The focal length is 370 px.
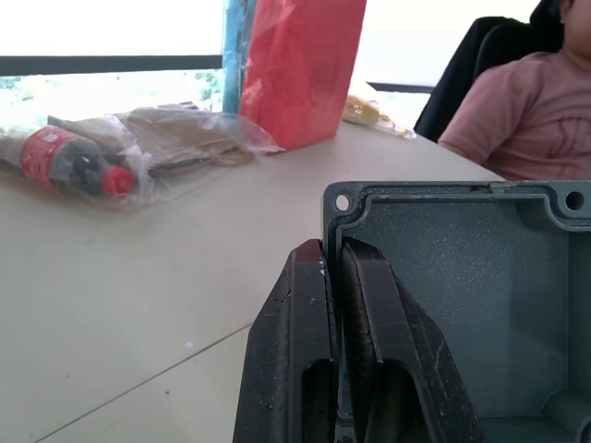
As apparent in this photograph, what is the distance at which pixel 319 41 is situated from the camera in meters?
0.48

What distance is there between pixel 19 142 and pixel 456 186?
429 mm

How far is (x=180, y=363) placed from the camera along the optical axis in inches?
9.52

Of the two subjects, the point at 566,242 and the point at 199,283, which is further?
the point at 199,283

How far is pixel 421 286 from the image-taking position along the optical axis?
0.352ft

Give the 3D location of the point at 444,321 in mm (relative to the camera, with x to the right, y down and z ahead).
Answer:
(44, 30, 107)

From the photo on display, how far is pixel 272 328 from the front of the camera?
6.5 centimetres

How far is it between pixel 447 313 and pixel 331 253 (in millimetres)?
44

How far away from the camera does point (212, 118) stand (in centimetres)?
49.9

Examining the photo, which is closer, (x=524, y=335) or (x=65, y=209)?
(x=524, y=335)

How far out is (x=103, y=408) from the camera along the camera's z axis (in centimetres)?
21.1

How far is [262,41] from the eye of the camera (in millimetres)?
451

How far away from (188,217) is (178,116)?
16.4 cm

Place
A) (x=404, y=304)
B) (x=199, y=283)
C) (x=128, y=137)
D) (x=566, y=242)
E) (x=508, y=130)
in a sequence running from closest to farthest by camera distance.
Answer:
(x=404, y=304)
(x=566, y=242)
(x=199, y=283)
(x=128, y=137)
(x=508, y=130)

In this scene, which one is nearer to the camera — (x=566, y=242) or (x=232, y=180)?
(x=566, y=242)

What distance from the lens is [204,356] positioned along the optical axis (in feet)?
0.81

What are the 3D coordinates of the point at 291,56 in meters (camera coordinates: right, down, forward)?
(-0.007, -0.206, 0.457)

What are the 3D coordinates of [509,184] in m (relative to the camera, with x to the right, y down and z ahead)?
(0.056, -0.010, 0.096)

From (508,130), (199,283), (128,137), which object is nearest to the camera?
(199,283)

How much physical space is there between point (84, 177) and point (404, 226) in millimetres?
351

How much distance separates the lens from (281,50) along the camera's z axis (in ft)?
1.46

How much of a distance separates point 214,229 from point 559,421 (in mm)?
306

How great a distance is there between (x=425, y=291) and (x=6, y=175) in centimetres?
43.3
